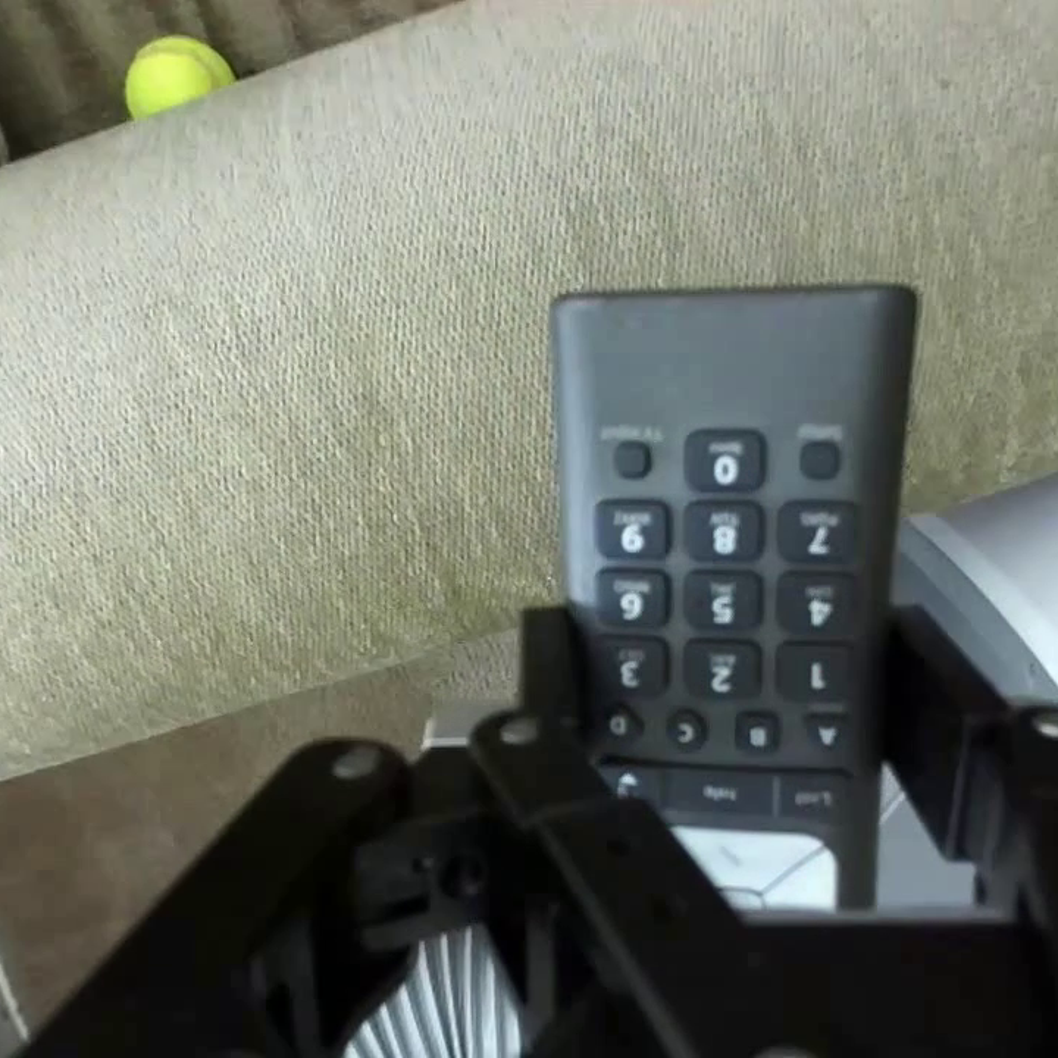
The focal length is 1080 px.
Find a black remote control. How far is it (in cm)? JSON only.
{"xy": [731, 387], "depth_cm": 14.8}
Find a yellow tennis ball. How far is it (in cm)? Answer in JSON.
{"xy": [181, 71], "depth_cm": 58.3}
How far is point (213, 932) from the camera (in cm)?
9.2
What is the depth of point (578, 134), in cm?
40.3
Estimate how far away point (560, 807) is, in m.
0.106
